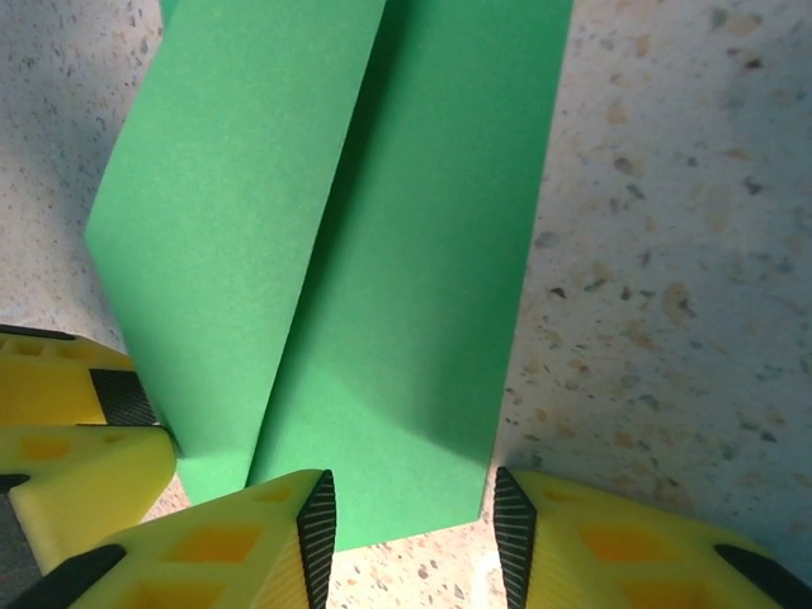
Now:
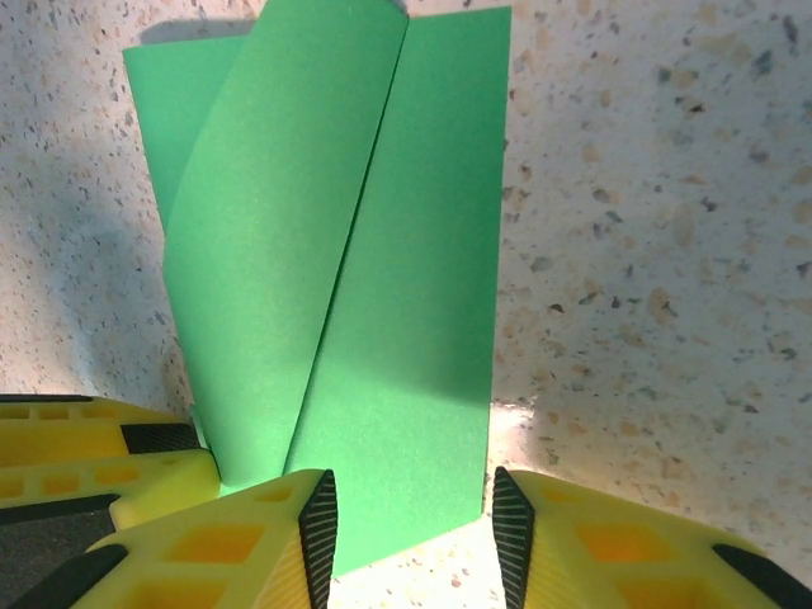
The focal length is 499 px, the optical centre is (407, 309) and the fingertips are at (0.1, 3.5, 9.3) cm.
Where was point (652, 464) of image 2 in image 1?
[645, 483]
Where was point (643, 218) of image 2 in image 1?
[670, 196]
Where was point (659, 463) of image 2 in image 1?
[652, 483]
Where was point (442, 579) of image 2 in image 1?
[409, 567]
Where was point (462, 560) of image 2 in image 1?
[431, 551]
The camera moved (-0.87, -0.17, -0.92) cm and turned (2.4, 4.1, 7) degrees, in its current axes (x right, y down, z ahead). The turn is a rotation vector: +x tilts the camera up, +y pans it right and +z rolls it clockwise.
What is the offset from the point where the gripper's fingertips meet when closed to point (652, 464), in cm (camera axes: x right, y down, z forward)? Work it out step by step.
In image 1: (645, 483)
Lens distortion: small
Corrected for the turn = (645, 483) rotated by (-2.4, -4.1, -7) degrees = (626, 473)
Parallax in x = 626 - 652 = -26 px
Pixels from centre = 626 - 407 = 219 px
Depth = (focal length * move right - pixels from centre * move ahead) / parallax = (499 * (-0.87) - 219 * (-0.92)) / (-26) = (-434.13 - (-201.48)) / (-26) = -232.65 / (-26) = 8.9 cm
Right of the camera = (x - centre x) * depth / focal length = (652 - 407) * 8.9 / 499 = 4.4 cm
Down from the camera = (y - centre y) * depth / focal length = (464 - 309) * 8.9 / 499 = 2.8 cm
Offset = (right, down, depth) - fingertips = (4.4, 2.8, 8.9) - (0.1, 3.5, 9.3) = (4.3, -0.7, -0.4) cm
Between the fingers? maybe
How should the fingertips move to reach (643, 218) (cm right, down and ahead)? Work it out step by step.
In image 1: (670, 196)
Lens distortion: small
Corrected for the turn = (670, 196) rotated by (-2.4, -4.1, -7) degrees = (610, 193)
Parallax in x = 610 - 643 = -33 px
Pixels from centre = 610 - 407 = 203 px
Depth = (focal length * move right - pixels from centre * move ahead) / parallax = (499 * (-0.87) - 203 * (-0.92)) / (-33) = (-434.13 - (-186.76)) / (-33) = -247.37 / (-33) = 7.5 cm
Right of the camera = (x - centre x) * depth / focal length = (643 - 407) * 7.5 / 499 = 3.5 cm
Down from the camera = (y - centre y) * depth / focal length = (218 - 309) * 7.5 / 499 = -1.4 cm
Offset = (right, down, depth) - fingertips = (3.5, -1.4, 7.5) - (0.1, 3.5, 9.3) = (3.4, -4.9, -1.8) cm
Between the fingers? no
